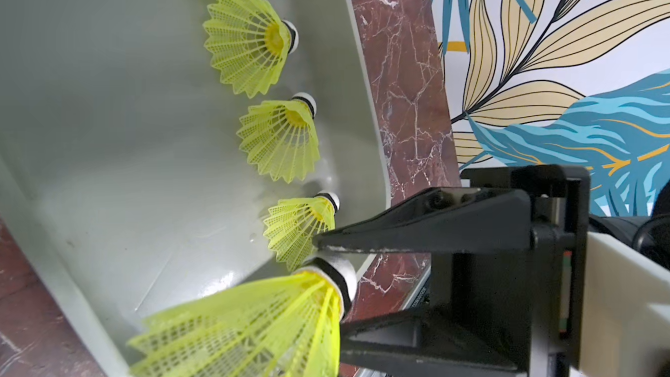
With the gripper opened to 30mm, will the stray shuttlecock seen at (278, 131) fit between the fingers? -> no
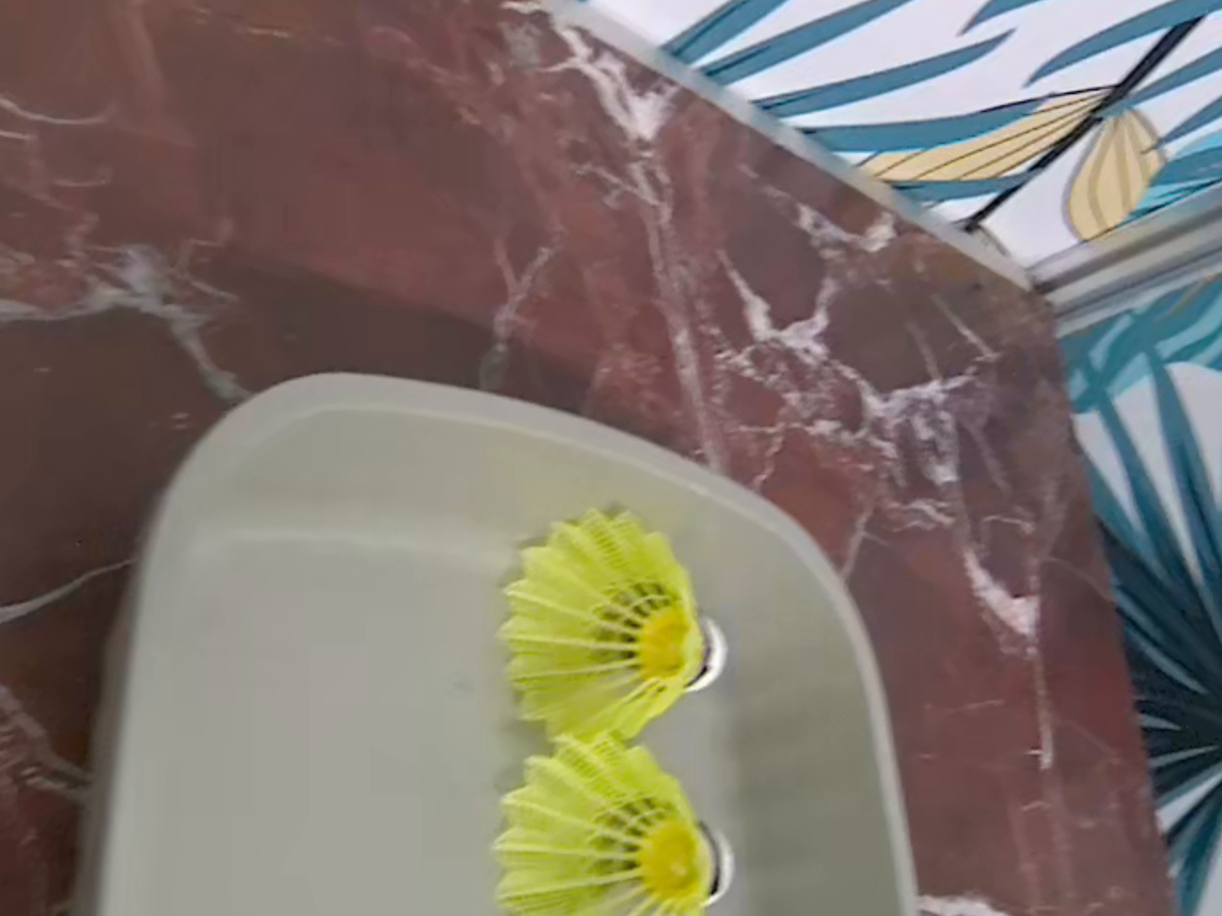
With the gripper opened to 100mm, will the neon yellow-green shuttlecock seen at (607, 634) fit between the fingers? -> yes
